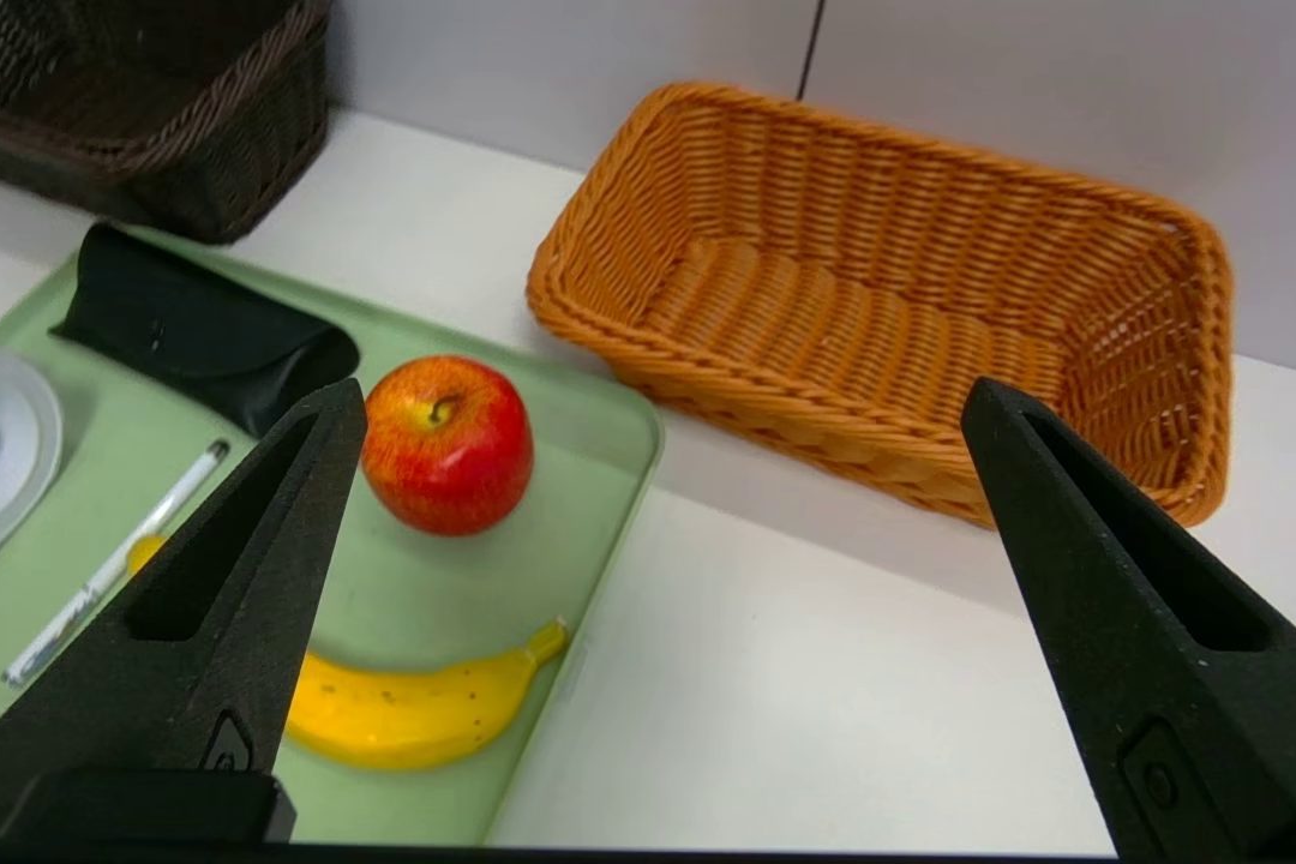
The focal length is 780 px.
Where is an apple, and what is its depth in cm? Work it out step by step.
Pixel: (447, 460)
Opposite edges: (447, 355), (447, 535)
Span in the image = 535 - 355 = 180 px
Physical span ≈ 8.0 cm
Depth = focal length × physical span / span in the image = 780 × 8.0 / 180 = 34.7 cm
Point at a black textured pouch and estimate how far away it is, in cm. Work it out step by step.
Pixel: (163, 316)
Opposite edges: (181, 392), (230, 280)
Span in the image = √((230 - 181)² + (392 - 280)²) = 122 px
Physical span ≈ 6.6 cm
Depth = focal length × physical span / span in the image = 780 × 6.6 / 122 = 42.2 cm
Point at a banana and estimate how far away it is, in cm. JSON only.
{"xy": [393, 721], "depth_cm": 29.7}
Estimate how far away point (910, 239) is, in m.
0.430
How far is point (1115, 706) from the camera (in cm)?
8.0
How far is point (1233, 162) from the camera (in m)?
0.360
